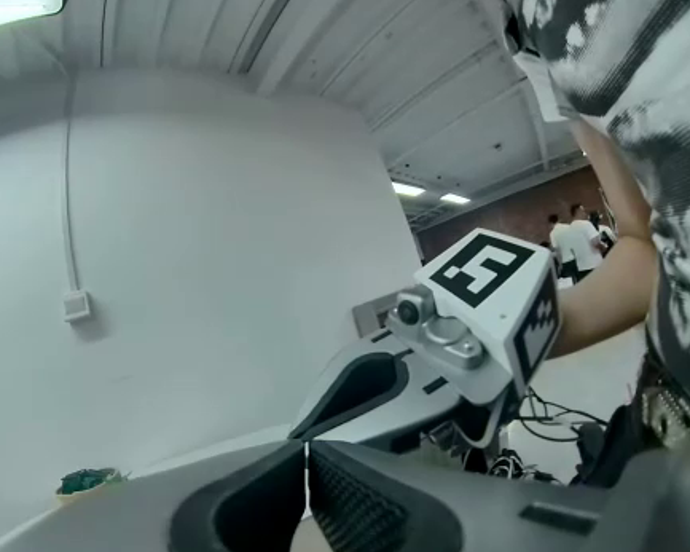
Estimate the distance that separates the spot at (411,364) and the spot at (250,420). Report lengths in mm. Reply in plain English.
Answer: The segment joining the spot at (411,364) and the spot at (250,420) has a length of 888mm.
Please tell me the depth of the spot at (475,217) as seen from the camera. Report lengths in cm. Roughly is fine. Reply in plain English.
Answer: In camera coordinates, the spot at (475,217) has a depth of 526cm.
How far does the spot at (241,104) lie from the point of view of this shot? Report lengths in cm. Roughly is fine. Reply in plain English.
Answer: In camera coordinates, the spot at (241,104) has a depth of 122cm.
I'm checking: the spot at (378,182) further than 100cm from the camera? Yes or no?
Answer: Yes.
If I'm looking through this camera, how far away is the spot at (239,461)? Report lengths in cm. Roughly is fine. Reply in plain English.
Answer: The depth of the spot at (239,461) is 6cm.
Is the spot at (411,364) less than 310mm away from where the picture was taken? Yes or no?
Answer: Yes.
